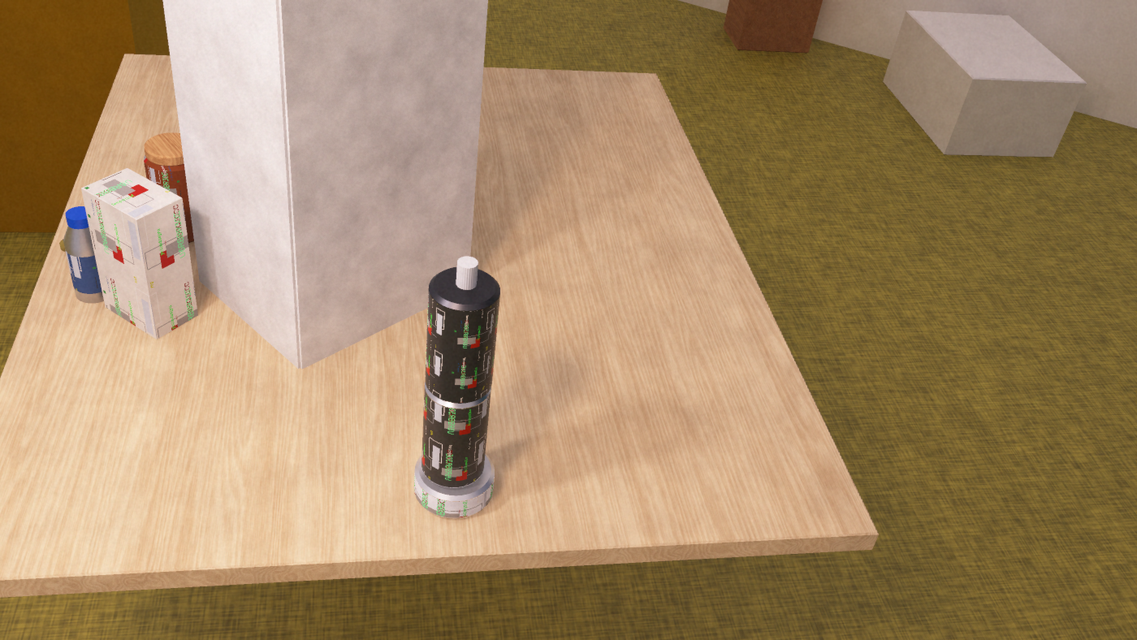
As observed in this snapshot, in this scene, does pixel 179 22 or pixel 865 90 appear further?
pixel 865 90

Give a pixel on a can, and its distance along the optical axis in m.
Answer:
(461,337), 0.961 m

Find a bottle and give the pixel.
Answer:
[82, 257]

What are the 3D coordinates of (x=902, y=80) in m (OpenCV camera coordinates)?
(1.139, -0.818, 3.580)

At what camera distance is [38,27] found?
218.3cm

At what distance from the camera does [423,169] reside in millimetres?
1236

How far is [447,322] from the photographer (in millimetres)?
953

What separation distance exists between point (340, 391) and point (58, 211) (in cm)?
156.8

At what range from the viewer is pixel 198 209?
1.282m

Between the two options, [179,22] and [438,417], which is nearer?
[438,417]

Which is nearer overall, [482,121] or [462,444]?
[462,444]

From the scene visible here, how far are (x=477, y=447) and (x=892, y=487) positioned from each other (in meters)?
1.337

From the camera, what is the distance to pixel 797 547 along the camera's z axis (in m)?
1.153

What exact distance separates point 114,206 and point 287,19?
0.344 metres

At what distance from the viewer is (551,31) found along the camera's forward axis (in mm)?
3737

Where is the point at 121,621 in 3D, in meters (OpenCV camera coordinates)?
(-0.728, 0.491, 1.710)

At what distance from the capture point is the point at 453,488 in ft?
3.590

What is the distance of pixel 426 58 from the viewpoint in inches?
45.23

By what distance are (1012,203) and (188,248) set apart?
2.610 metres
